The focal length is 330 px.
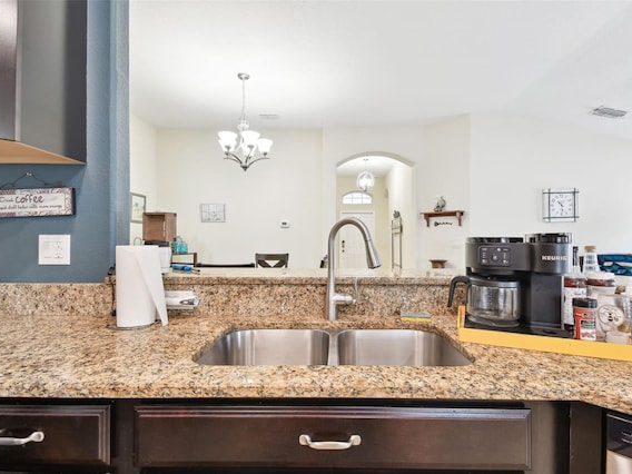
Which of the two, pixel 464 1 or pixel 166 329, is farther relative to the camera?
pixel 464 1

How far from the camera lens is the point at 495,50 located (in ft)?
9.69

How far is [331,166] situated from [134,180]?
2.85 metres

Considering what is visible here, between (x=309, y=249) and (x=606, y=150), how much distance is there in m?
4.57

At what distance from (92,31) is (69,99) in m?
0.30

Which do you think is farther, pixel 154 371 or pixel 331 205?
pixel 331 205

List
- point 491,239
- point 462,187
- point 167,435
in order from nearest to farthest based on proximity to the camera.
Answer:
point 167,435, point 491,239, point 462,187

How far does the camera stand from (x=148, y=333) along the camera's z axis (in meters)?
1.03

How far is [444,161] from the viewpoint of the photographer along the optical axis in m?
4.76

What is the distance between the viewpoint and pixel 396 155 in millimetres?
5098

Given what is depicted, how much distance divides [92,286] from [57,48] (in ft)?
2.79

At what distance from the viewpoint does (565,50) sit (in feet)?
9.52

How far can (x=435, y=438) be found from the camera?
0.66 m

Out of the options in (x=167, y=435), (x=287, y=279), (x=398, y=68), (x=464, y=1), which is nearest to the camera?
(x=167, y=435)

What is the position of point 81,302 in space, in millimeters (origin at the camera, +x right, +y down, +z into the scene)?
(-873, 243, 1264)

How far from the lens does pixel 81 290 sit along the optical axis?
1266 mm

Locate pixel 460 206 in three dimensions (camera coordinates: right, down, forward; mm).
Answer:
(2030, -430, 4515)

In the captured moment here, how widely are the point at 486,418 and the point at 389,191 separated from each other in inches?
304

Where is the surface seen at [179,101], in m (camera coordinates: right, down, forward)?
(-1.73, -1.73, 4.27)

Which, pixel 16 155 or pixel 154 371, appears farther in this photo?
pixel 16 155

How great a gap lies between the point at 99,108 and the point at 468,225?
4.27m

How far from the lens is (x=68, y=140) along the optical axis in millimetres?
1200

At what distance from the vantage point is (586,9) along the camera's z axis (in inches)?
93.4
